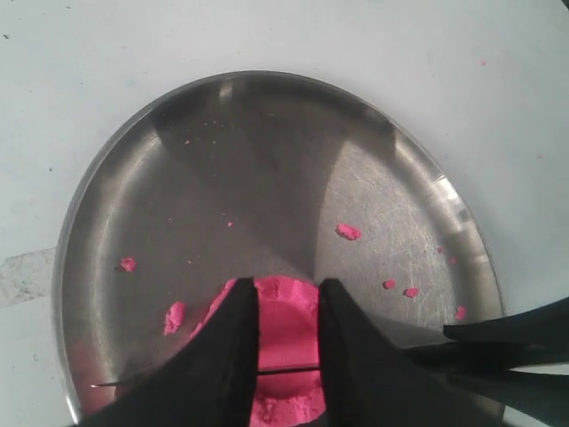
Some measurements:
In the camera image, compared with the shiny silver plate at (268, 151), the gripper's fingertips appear lower.
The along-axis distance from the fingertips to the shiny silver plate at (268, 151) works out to 16.0 centimetres.
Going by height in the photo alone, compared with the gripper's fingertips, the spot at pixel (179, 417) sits lower.
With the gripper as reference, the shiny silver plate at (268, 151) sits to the left.
